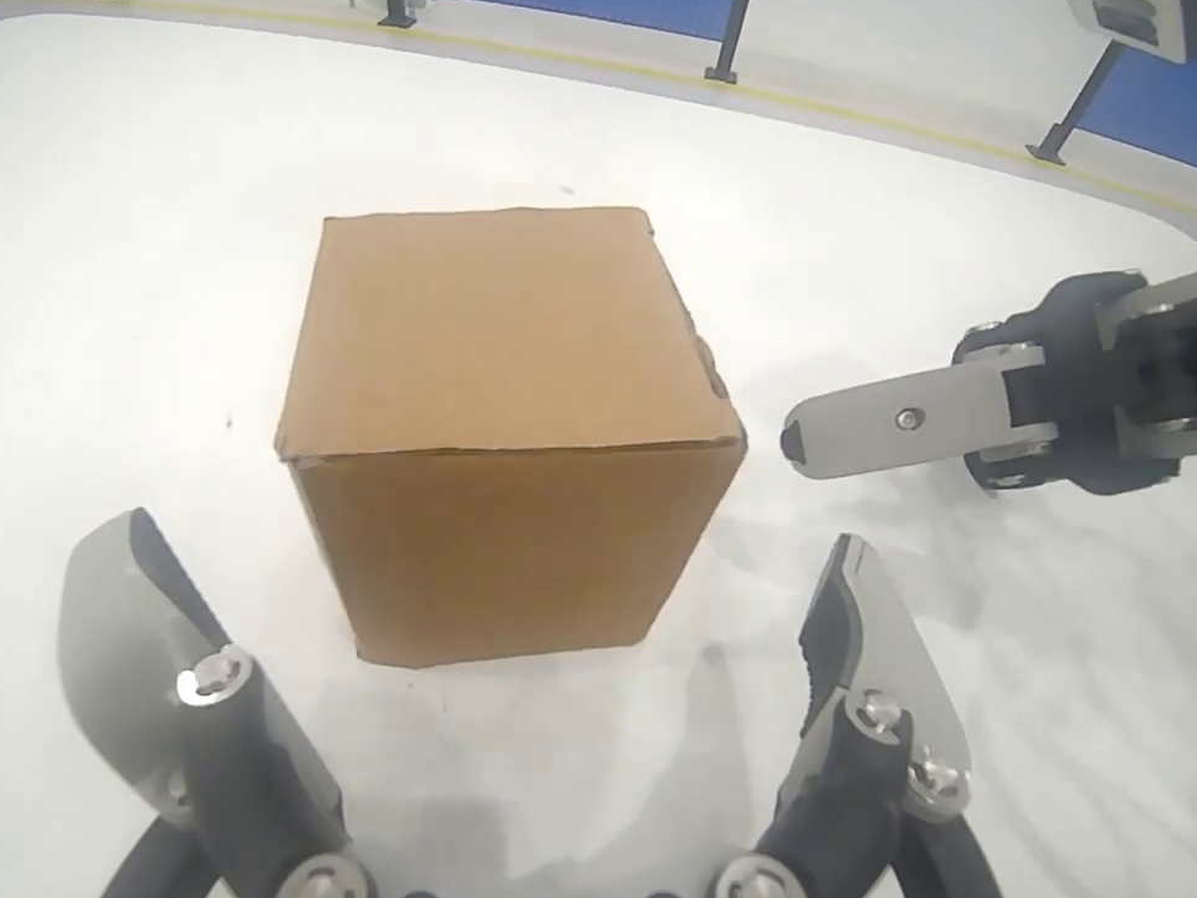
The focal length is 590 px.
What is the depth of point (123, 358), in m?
0.216
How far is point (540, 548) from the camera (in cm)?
12.1
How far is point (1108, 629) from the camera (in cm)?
18.6
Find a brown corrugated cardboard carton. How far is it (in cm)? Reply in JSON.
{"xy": [509, 433], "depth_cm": 10.0}
